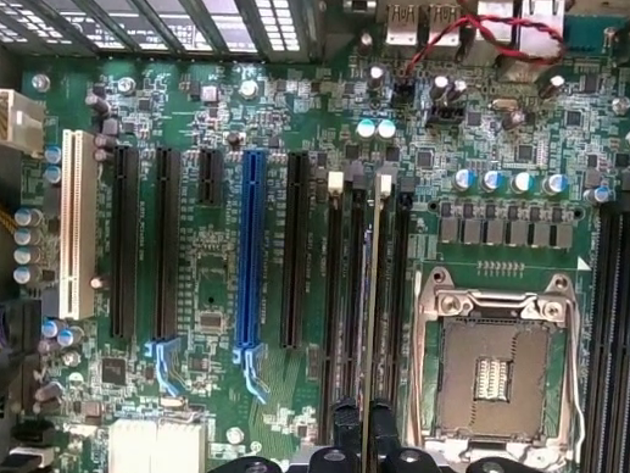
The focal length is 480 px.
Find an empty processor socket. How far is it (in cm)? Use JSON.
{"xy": [495, 369], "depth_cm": 22.5}
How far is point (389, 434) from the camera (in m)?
0.133
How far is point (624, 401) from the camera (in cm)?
22.3
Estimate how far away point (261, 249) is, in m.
0.225
